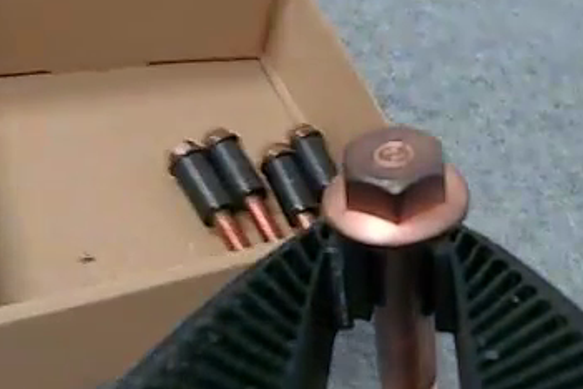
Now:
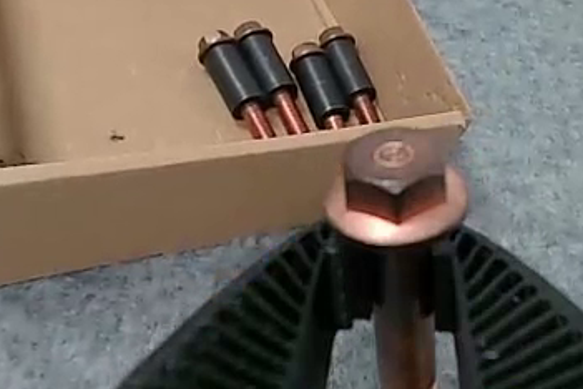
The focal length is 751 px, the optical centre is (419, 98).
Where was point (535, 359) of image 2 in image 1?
on the gripper
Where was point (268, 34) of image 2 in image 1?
[235, 139]
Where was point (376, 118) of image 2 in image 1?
hidden
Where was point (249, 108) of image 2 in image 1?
[220, 217]
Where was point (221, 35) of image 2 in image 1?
[190, 145]
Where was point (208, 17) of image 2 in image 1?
[177, 127]
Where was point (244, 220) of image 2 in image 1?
hidden
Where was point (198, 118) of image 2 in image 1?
[171, 230]
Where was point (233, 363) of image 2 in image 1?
on the gripper
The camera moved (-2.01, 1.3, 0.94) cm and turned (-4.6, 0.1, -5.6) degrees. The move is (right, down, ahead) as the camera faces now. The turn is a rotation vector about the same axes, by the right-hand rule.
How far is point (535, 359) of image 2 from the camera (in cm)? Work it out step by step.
Match in image 1: it moves with the camera, so can't triangulate
Depth by eye ≈ 9.3 cm
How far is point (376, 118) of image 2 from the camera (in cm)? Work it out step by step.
Match in image 1: hidden, so can't triangulate
Depth by eye ≈ 37.7 cm
